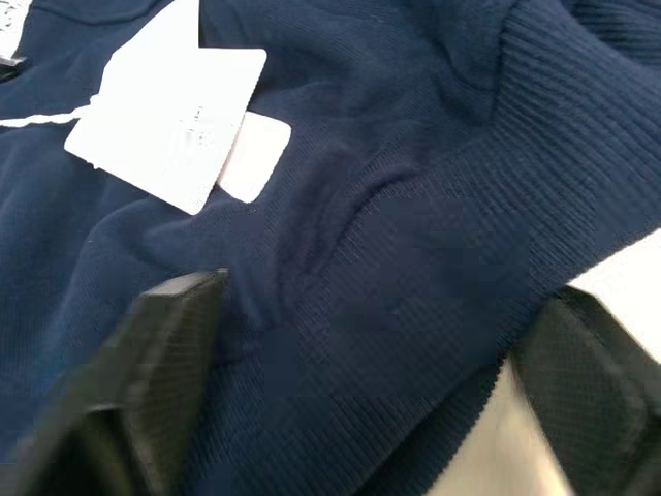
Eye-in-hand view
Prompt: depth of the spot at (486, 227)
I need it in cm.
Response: 8.2 cm

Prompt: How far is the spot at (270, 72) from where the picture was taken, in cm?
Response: 12.7 cm

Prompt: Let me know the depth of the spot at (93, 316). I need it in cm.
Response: 10.8 cm

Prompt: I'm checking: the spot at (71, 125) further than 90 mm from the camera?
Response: yes

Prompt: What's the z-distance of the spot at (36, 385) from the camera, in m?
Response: 0.109 m

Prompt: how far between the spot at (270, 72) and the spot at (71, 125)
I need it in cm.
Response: 8.6 cm

